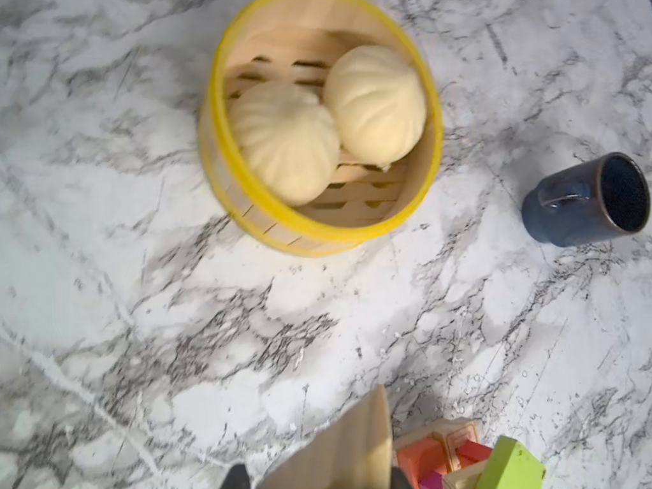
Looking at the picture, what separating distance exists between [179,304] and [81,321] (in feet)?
0.189

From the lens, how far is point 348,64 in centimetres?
28.2

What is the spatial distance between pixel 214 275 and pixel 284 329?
0.062 metres

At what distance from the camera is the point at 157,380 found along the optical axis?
26.7 centimetres

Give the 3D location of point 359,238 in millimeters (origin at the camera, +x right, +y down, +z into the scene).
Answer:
(21, -3, 271)

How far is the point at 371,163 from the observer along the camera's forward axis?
0.305 m

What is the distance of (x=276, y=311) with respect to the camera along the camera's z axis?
305 mm

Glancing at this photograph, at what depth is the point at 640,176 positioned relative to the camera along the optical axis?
0.365m

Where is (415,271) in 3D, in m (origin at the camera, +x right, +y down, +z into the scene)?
(0.074, 0.021, 0.357)

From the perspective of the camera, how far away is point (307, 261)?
0.319m

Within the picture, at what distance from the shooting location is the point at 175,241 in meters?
0.284

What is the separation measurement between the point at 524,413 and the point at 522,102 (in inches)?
10.99

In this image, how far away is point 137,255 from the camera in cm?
27.4

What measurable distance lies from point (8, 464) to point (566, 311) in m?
0.450

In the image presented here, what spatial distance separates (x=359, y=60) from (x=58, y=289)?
0.760 feet

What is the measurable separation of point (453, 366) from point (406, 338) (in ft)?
0.160

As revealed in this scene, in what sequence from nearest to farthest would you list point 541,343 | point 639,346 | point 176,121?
point 176,121 < point 541,343 < point 639,346

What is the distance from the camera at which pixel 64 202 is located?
0.857ft

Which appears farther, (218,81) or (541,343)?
(541,343)

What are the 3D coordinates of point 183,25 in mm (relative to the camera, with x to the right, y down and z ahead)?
(-105, -149, 310)

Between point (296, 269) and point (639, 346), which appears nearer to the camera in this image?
point (296, 269)

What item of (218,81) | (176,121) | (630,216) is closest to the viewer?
(218,81)
